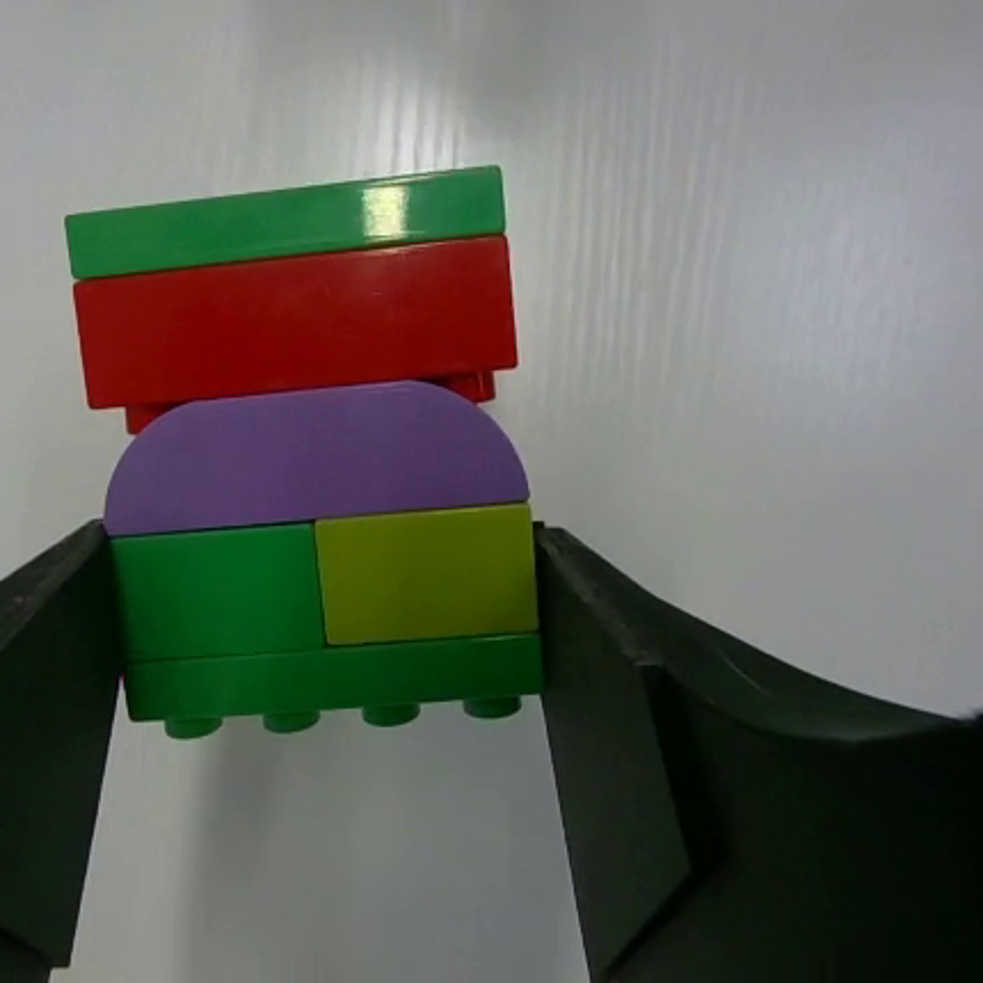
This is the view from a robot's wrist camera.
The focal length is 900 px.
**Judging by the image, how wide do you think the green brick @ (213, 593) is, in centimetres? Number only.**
1.8

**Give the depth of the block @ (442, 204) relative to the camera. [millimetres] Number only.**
121

